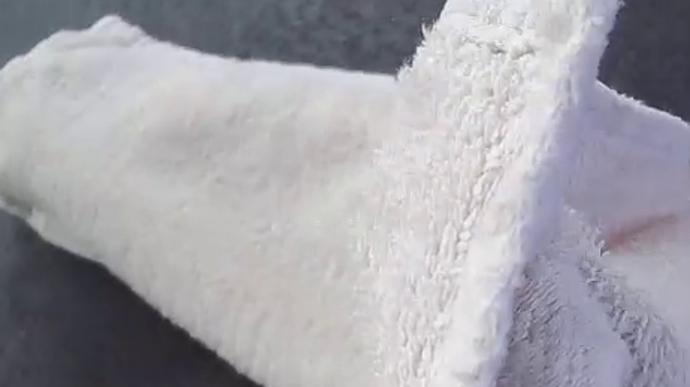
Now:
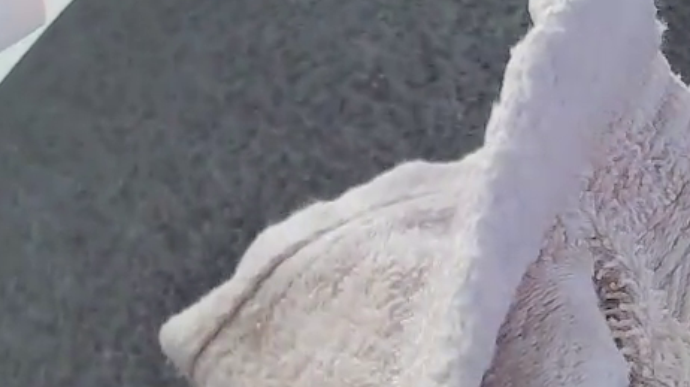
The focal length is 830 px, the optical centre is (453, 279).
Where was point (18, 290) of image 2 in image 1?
out of view
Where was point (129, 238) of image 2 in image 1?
out of view
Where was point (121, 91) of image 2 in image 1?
out of view
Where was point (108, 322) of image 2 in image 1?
out of view
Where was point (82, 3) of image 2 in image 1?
out of view
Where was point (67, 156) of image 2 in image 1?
out of view
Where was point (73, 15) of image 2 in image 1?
out of view
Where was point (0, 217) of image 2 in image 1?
out of view
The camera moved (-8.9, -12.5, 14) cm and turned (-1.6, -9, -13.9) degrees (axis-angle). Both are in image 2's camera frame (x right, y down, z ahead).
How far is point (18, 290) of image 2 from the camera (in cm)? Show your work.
In image 1: out of view, so can't triangulate
Depth by eye ~ 27.3 cm
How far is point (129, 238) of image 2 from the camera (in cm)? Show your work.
In image 1: out of view, so can't triangulate
Depth by eye ~ 26.0 cm
